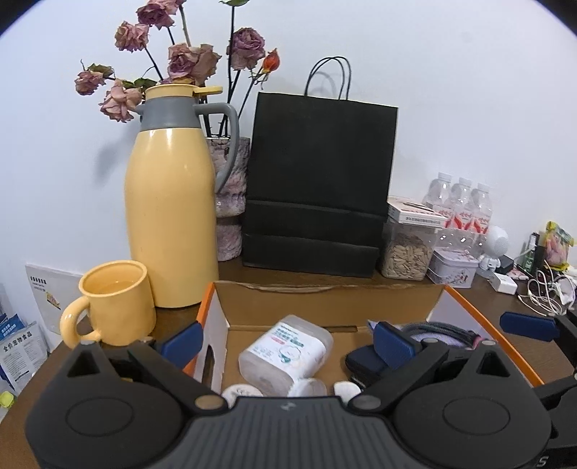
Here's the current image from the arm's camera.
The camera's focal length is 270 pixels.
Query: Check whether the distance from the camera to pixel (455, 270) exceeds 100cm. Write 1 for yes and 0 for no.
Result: 0
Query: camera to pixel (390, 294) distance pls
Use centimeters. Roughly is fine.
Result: I'd estimate 34cm.
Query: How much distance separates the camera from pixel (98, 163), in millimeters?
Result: Somewhere near 542mm.
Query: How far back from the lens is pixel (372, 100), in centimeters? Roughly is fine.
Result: Close to 48cm.
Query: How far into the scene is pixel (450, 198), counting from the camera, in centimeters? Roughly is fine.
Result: The camera is 52cm from pixel (450, 198).
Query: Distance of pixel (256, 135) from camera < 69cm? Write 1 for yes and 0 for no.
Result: 1
